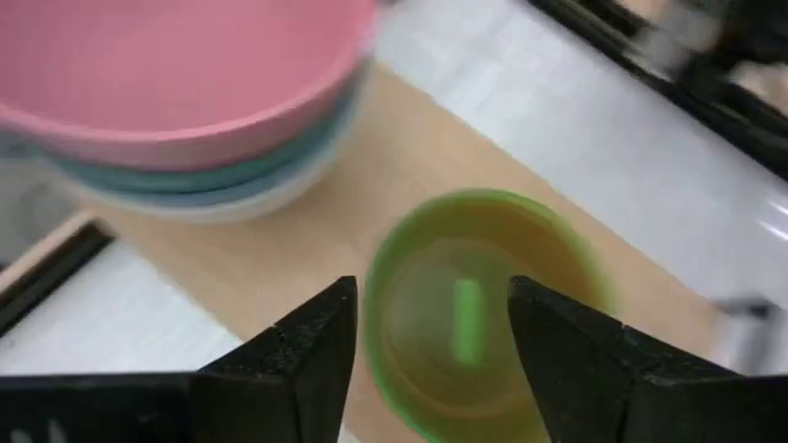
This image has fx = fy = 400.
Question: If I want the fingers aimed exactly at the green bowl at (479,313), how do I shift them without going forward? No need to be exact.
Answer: 0.03 metres right, then 0.07 metres down

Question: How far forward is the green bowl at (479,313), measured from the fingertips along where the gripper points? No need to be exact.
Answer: about 0.09 metres

